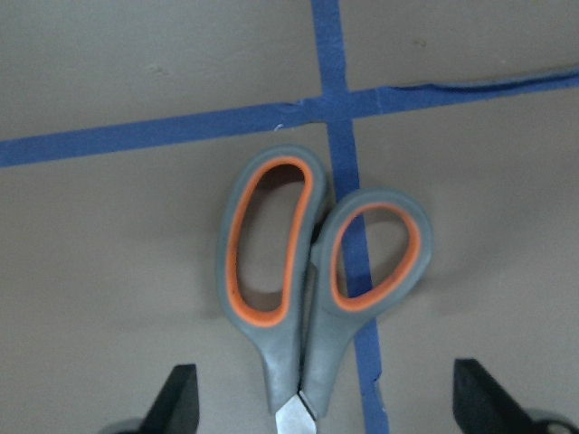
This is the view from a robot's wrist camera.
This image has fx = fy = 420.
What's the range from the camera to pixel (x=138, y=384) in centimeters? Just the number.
17.2
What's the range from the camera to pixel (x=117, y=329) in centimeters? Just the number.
16.9
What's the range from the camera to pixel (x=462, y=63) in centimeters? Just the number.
15.7
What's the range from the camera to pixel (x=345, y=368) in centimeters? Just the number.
17.2
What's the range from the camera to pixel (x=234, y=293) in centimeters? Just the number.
16.2
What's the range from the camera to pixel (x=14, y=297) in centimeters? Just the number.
16.8
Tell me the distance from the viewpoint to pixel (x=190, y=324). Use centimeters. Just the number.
16.9
